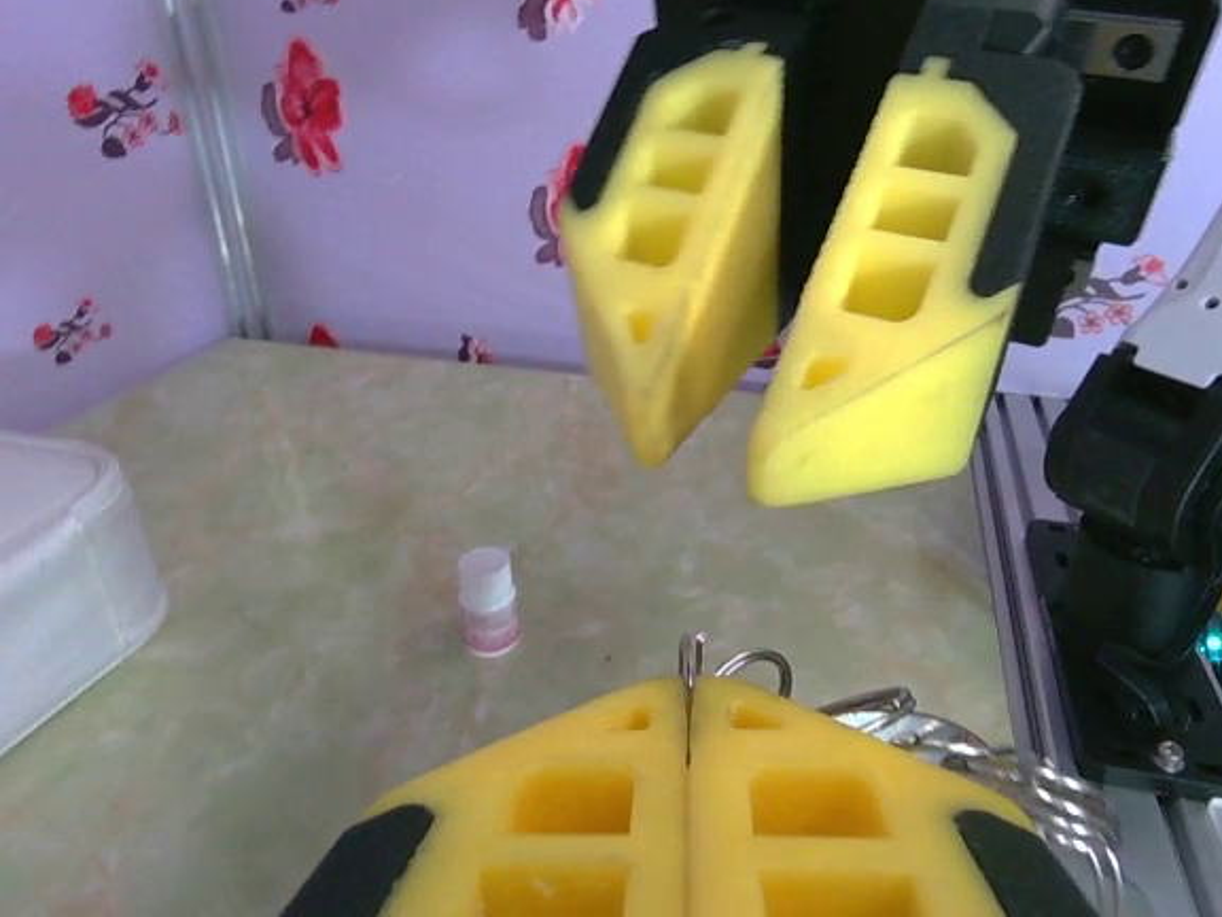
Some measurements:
(1) how wide would u say the small white vial @ x=489, y=599 is
I need it in cm. Round it.
Solution: 3 cm
(2) how long is the small white vial @ x=489, y=599
A) 1 cm
B) 6 cm
C) 3 cm
Solution: B
(3) The small white vial @ x=489, y=599 — depth?
A) 41 cm
B) 24 cm
C) 70 cm
D) 120 cm
Solution: A
